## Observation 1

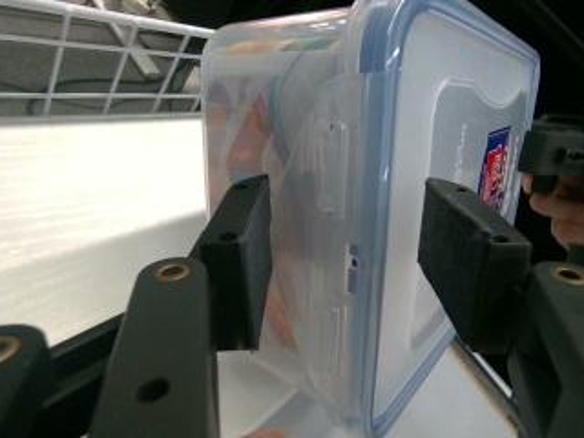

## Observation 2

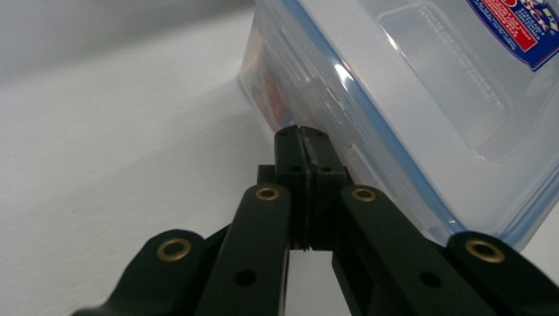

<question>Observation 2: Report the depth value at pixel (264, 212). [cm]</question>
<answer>6.9 centimeters</answer>
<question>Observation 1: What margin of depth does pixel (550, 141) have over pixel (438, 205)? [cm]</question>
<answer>10.1 centimeters</answer>
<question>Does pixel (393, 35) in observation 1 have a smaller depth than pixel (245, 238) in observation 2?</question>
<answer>no</answer>
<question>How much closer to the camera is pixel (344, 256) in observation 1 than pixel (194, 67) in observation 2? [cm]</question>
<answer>4.3 centimeters</answer>
